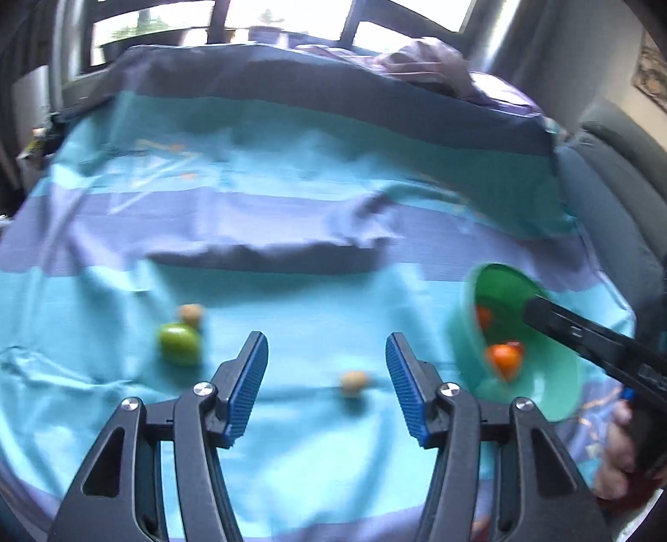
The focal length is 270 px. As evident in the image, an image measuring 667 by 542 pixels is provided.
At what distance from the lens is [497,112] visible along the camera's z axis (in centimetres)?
46.8

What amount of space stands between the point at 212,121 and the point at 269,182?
0.200m

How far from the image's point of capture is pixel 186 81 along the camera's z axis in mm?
372

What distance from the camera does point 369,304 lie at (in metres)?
0.286

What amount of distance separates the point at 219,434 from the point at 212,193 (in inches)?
13.70

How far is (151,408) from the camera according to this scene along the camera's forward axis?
64mm

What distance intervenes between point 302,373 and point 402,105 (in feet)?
1.958

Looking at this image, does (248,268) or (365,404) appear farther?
(248,268)

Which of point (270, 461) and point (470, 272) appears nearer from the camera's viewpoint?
point (270, 461)

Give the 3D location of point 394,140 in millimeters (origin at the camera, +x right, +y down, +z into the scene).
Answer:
(141, -302, 549)

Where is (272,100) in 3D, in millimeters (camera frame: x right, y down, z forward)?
(-122, -344, 444)

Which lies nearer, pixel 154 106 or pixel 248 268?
pixel 248 268

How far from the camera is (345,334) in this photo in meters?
0.259

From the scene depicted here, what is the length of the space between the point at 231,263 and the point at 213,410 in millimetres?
204

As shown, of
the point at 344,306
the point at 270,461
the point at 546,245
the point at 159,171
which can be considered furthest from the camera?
the point at 546,245

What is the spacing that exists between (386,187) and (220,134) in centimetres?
32.2

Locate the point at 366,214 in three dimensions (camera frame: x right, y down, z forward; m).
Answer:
(0.046, -0.081, 0.370)

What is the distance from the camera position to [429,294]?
323 millimetres

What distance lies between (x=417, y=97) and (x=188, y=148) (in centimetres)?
51.2

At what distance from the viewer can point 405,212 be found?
1.404 feet

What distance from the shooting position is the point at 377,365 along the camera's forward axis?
243 millimetres

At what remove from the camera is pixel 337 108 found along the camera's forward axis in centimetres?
49.3

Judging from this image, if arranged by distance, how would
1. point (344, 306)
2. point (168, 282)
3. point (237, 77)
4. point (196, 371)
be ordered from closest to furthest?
point (196, 371), point (168, 282), point (344, 306), point (237, 77)
